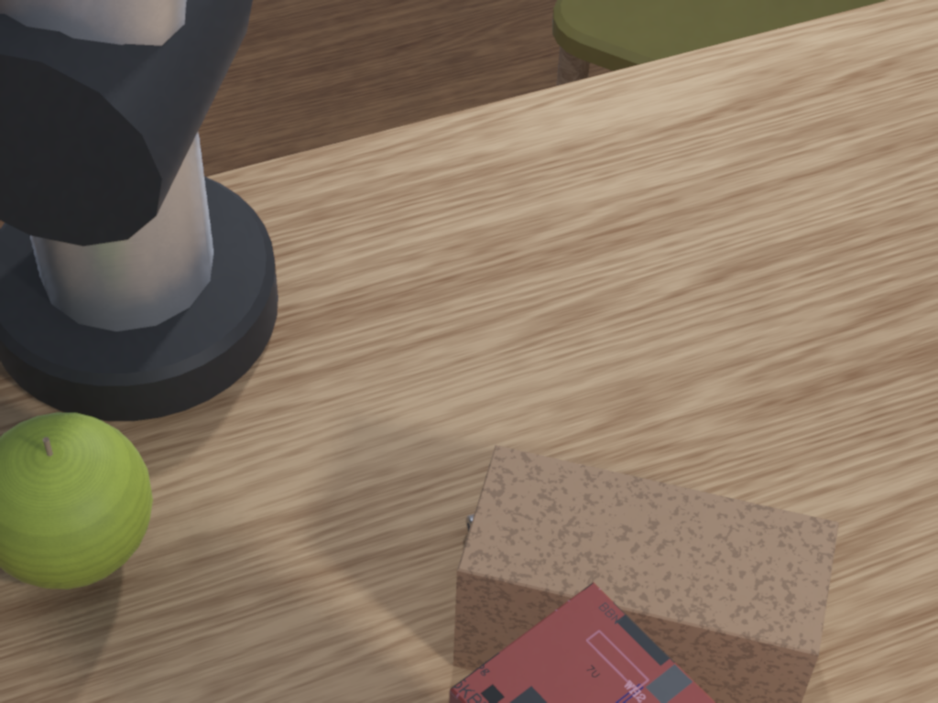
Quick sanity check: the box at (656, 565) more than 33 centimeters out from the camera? Yep
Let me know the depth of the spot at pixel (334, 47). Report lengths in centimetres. 220.9 centimeters
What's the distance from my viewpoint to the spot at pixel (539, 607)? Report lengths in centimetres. 70.3 centimeters
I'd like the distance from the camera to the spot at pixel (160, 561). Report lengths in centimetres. 78.6 centimeters
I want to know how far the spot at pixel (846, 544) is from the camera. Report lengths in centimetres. 80.1 centimeters
